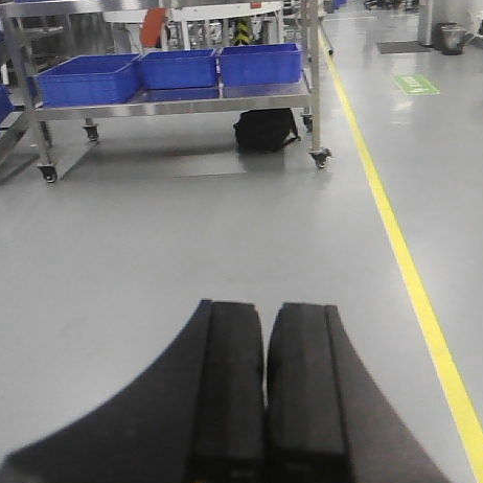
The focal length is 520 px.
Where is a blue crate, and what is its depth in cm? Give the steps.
Location: (87, 79)
Endpoints: (39, 82), (138, 77)
Size in pixels = √((138 - 39)² + (82 - 77)²) = 99 px
Real size ≈ 50.2 cm
Depth = focal length · real size / size in pixels = 520 · 50.2 / 99 = 263.7 cm
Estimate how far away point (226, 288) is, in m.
1.73
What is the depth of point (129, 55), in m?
3.01
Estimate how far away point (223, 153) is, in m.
2.94
